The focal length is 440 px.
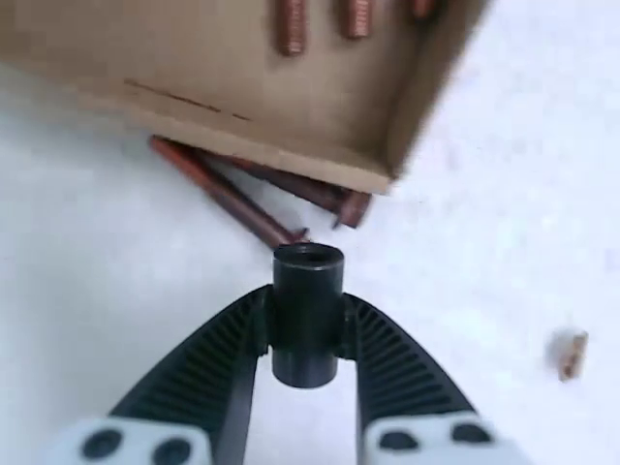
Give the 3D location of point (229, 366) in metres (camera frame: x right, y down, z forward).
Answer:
(-0.019, 0.029, 0.093)

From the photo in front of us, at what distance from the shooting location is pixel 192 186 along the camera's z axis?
0.553 ft

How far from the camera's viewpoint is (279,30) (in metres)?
0.14

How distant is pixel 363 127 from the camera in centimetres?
15.5

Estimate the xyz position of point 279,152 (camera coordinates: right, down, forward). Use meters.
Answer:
(-0.012, -0.023, 0.125)

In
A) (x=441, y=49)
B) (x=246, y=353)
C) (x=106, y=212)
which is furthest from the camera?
(x=106, y=212)

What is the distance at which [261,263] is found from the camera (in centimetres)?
17.9

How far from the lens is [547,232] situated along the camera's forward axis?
167 mm

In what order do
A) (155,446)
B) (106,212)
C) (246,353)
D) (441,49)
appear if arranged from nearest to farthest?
(155,446) → (246,353) → (441,49) → (106,212)

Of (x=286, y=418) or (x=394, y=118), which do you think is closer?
(x=394, y=118)

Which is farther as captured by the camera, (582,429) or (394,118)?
(582,429)

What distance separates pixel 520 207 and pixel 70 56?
0.17 meters

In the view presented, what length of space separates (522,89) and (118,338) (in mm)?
188

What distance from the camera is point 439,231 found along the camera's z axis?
0.17 metres

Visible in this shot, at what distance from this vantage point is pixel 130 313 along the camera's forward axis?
185mm

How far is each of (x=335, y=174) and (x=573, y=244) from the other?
0.10m

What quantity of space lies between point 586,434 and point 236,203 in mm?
188

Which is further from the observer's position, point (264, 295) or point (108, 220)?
point (108, 220)

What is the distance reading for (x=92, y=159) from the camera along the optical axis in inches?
6.56

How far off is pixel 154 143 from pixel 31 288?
0.291ft

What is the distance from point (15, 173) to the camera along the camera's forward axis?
16.7 cm

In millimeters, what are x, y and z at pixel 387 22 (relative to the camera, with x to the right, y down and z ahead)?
(22, -70, 145)

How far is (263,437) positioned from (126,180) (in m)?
0.13
